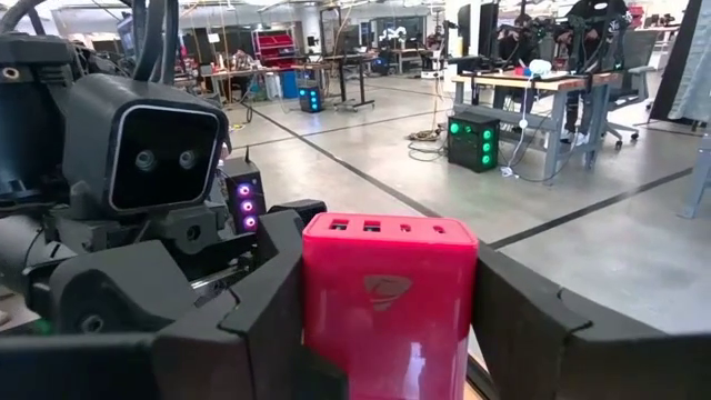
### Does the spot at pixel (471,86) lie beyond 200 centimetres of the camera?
yes

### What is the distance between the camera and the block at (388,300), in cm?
It's roughly 9.1 centimetres from the lens.

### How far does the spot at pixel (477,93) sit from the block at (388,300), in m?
About 3.986 metres apart.

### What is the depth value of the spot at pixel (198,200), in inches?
6.5 inches from the camera.

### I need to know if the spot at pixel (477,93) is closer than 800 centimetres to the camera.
yes

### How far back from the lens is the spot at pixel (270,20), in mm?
Looks like 5793 millimetres.

